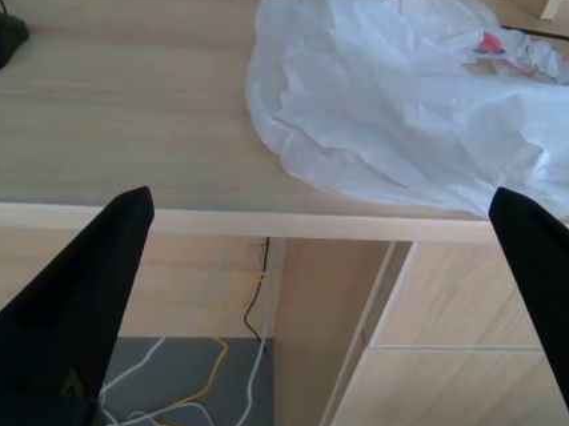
relative depth the point at (240, 161) wrt the point at (565, 296) (millimetres) ... 216
larger camera distance the point at (245, 109) or the point at (392, 400) ... point at (392, 400)
the point at (175, 321) to the point at (565, 296) dist (millimetres) ... 1193
sensor-to-point at (217, 313) distance (millimetres) ... 1168
depth reading for the point at (175, 321) (millimetres) ... 1196
the point at (359, 173) distance from lens (millimetres) ... 287
